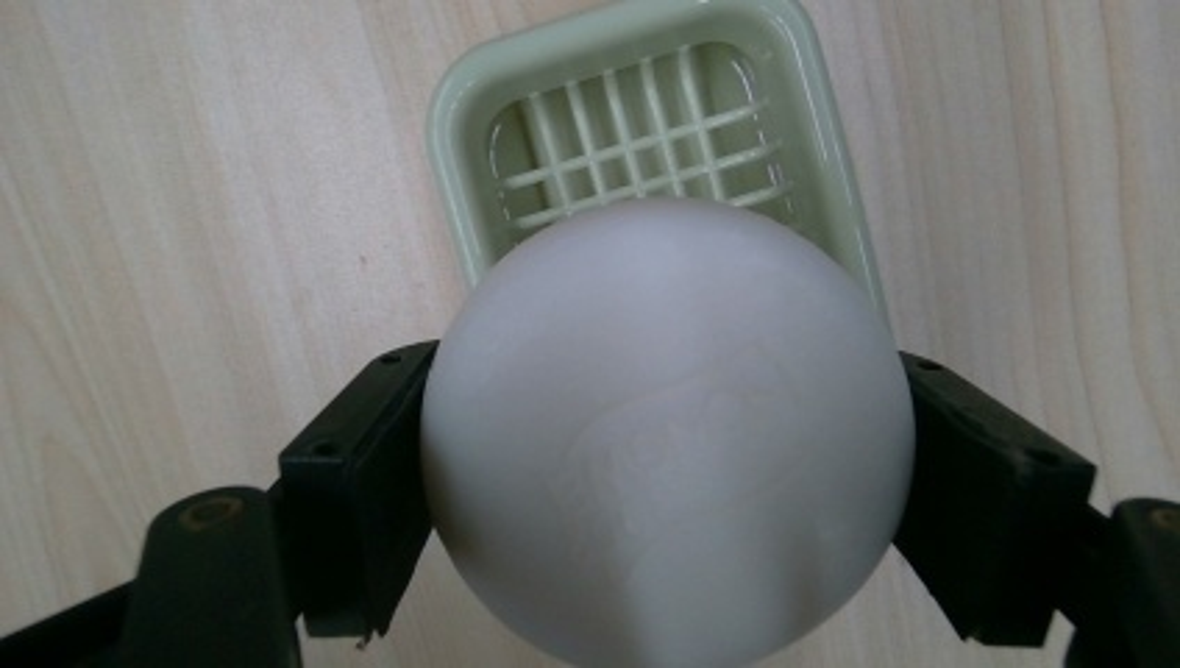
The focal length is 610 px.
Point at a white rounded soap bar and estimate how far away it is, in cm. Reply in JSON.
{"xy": [669, 418], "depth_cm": 6.5}
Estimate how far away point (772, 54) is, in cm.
12.6
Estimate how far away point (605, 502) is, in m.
0.066
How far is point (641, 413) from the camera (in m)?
0.066
